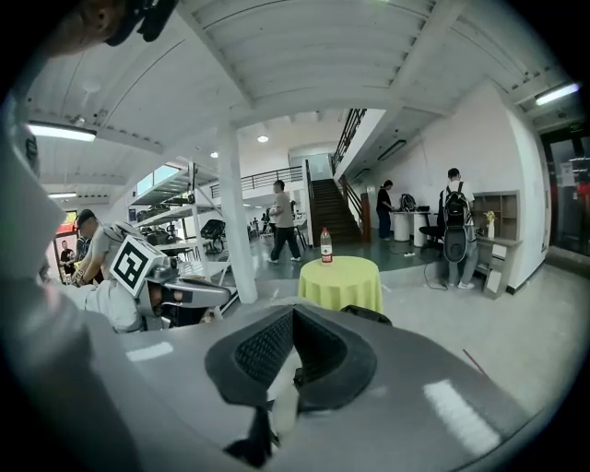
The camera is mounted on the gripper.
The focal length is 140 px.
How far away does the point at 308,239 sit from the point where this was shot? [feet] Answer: About 12.2 feet from the camera.
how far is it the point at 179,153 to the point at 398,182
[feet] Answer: It's about 17.3 feet.
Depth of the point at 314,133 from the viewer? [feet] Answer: Its depth is about 20.0 feet.
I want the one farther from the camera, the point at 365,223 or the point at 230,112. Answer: The point at 365,223 is the more distant one.
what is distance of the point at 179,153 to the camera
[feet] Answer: 6.1 feet.
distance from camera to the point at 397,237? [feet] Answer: Depth: 10.1 feet.
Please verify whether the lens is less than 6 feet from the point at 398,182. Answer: nope
